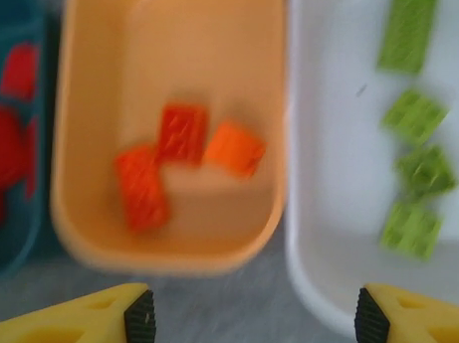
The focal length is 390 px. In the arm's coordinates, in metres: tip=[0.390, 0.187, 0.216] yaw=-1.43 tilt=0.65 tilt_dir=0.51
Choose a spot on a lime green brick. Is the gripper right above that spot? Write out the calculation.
Lime green brick: pixel (427, 175)
Where the gripper would land: (327, 242)
Gap right in the image ≈ 0.067 m
Gap up in the image ≈ 0.045 m
Image right, in the arm's axes = (cos(yaw), sin(yaw)) = (cos(-1.43), sin(-1.43)) = (0.140, -0.990)
Image up, in the arm's axes = (-sin(yaw), cos(yaw)) = (0.990, 0.140)
Move = gap right * image right + gap up * image up = 0.067 * (0.140, -0.990) + 0.045 * (0.990, 0.140) = (0.054, -0.060) m
Goal = tip + move = (0.390, 0.187) + (0.054, -0.060) = (0.444, 0.127) m
Length of the move = sqrt(0.054^2 + (-0.060)^2) = 0.081 m
Lined up (within 0.02 m)? 0.081 >= 0.02, so no
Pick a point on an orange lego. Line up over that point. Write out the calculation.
Orange lego: pixel (235, 148)
Where the gripper would land: (327, 242)
Gap right in the image ≈ -0.061 m
Gap up in the image ≈ 0.068 m
Image right, in the arm's axes = (cos(yaw), sin(yaw)) = (cos(-1.43), sin(-1.43)) = (0.140, -0.990)
Image up, in the arm's axes = (-sin(yaw), cos(yaw)) = (0.990, 0.140)
Move = gap right * image right + gap up * image up = -0.061 * (0.140, -0.990) + 0.068 * (0.990, 0.140) = (0.059, 0.070) m
Goal = tip + move = (0.390, 0.187) + (0.059, 0.070) = (0.449, 0.257) m
Length of the move = sqrt(0.059^2 + 0.070^2) = 0.092 m
Lined up already (within 0.02 m)? 0.092 >= 0.02, so no
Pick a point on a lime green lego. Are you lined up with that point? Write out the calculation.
Lime green lego: pixel (410, 21)
Where the gripper would land: (327, 242)
Gap right in the image ≈ 0.065 m
Gap up in the image ≈ 0.156 m
Image right, in the arm's axes = (cos(yaw), sin(yaw)) = (cos(-1.43), sin(-1.43)) = (0.140, -0.990)
Image up, in the arm's axes = (-sin(yaw), cos(yaw)) = (0.990, 0.140)
Move = gap right * image right + gap up * image up = 0.065 * (0.140, -0.990) + 0.156 * (0.990, 0.140) = (0.164, -0.043) m
Goal = tip + move = (0.390, 0.187) + (0.164, -0.043) = (0.554, 0.144) m
Length of the move = sqrt(0.164^2 + (-0.043)^2) = 0.170 m
Lined up (within 0.02 m)? 0.170 >= 0.02, so no
